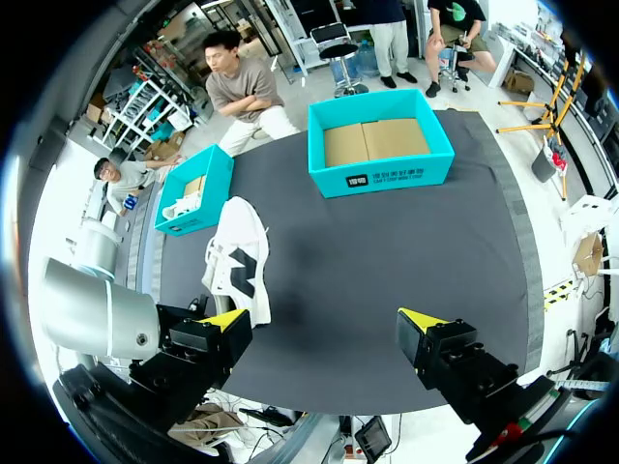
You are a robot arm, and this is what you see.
Looking at this photo, what's the depth of the point at (202, 229)? Spell it out.
=> seventy-four centimetres
From where this photo was taken, how far away is the point at (180, 102)? Spell it out.
=> two hundred eight centimetres
How far back from the lens is the point at (365, 275)? Spell it out.
=> fifty-two centimetres
Is the point at (214, 96) less than 40 centimetres out from the lens?
=> nope
The point at (374, 93) or the point at (271, 170), farther from camera?
=> the point at (271, 170)
What distance is the point at (456, 270) from the camera at? Spell it out.
=> forty-five centimetres
